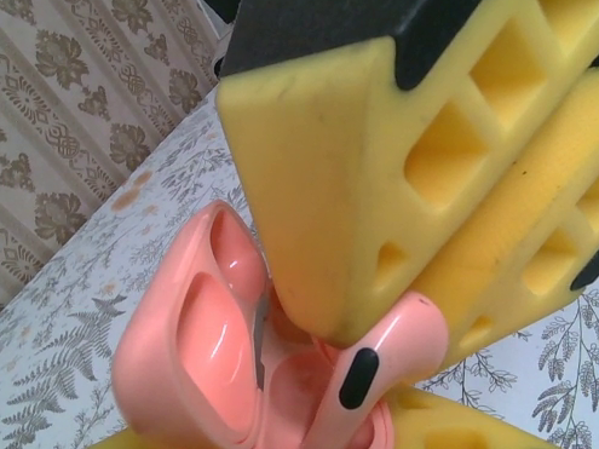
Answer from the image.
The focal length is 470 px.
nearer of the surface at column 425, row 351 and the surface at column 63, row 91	The surface at column 425, row 351
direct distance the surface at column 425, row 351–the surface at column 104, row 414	34.3 centimetres
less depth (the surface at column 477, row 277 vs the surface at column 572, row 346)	The surface at column 477, row 277
